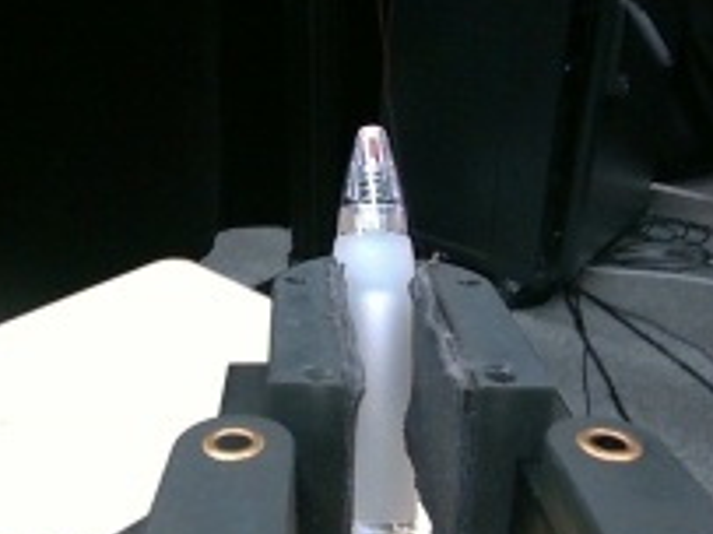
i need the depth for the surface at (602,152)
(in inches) 66.7 in.
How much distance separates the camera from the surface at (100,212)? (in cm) 127.6 cm.
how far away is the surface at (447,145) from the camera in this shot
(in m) 1.720 m.
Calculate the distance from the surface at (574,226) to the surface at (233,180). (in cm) 75.7 cm.
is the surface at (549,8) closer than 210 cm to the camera Yes.
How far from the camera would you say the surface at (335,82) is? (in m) 1.630 m.
